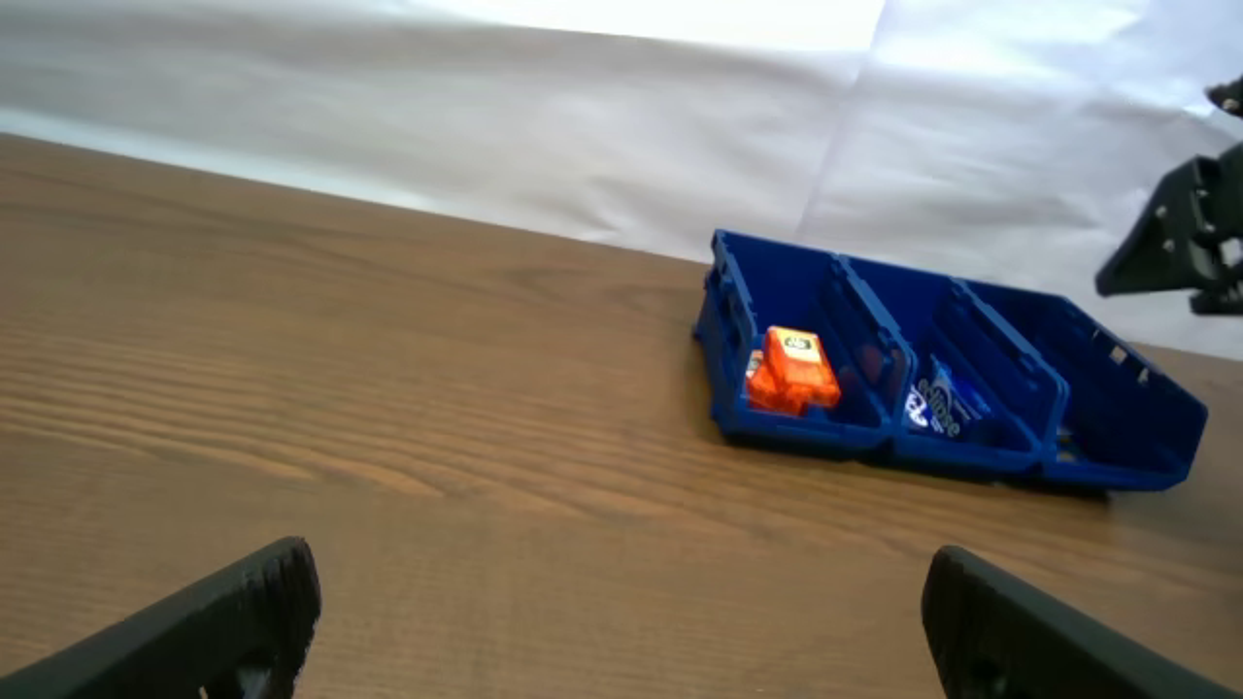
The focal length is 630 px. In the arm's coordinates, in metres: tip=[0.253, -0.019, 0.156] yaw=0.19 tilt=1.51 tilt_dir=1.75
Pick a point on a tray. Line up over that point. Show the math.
Tray: at (816, 432)
Spot straight below the gripper: below the picture
Error right in the picture ≈ 0.141 m
Error up in the picture ≈ 0.247 m
Picture right, in the arm's axes = (cos(yaw), sin(yaw)) = (cos(0.19), sin(0.19)) = (0.982, 0.189)
Picture up, in the arm's axes = (-sin(yaw), cos(yaw)) = (-0.189, 0.982)
Move = error right × picture right + error up × picture up = 0.141 × (0.982, 0.189) + 0.247 × (-0.189, 0.982) = (0.092, 0.269) m
Goal = tip + move = (0.253, -0.019) + (0.092, 0.269) = (0.345, 0.250) m
Length of the move = √(0.092² + 0.269²) = 0.284 m
Already lined up (within 0.02 m)? 0.284 ≥ 0.02, so no
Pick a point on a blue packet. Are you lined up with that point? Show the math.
Blue packet: at (939, 404)
Spot straight below the gripper: below the picture
Error right in the picture ≈ 0.248 m
Error up in the picture ≈ 0.314 m
Picture right, in the arm's axes = (cos(yaw), sin(yaw)) = (cos(0.19), sin(0.19)) = (0.982, 0.189)
Picture up, in the arm's axes = (-sin(yaw), cos(yaw)) = (-0.189, 0.982)
Move = error right × picture right + error up × picture up = 0.248 × (0.982, 0.189) + 0.314 × (-0.189, 0.982) = (0.184, 0.355) m
Goal = tip + move = (0.253, -0.019) + (0.184, 0.355) = (0.437, 0.336) m
Length of the move = √(0.184² + 0.355²) = 0.400 m
Lined up (within 0.02 m)? 0.400 ≥ 0.02, so no
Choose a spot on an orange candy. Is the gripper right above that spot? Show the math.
Orange candy: at (795, 369)
Spot straight below the gripper: below the picture
Error right in the picture ≈ 0.128 m
Error up in the picture ≈ 0.284 m
Picture right, in the arm's axes = (cos(yaw), sin(yaw)) = (cos(0.19), sin(0.19)) = (0.982, 0.189)
Picture up, in the arm's axes = (-sin(yaw), cos(yaw)) = (-0.189, 0.982)
Move = error right × picture right + error up × picture up = 0.128 × (0.982, 0.189) + 0.284 × (-0.189, 0.982) = (0.072, 0.303) m
Goal = tip + move = (0.253, -0.019) + (0.072, 0.303) = (0.325, 0.284) m
Length of the move = √(0.072² + 0.303²) = 0.311 m
Lined up (within 0.02 m)? 0.311 ≥ 0.02, so no
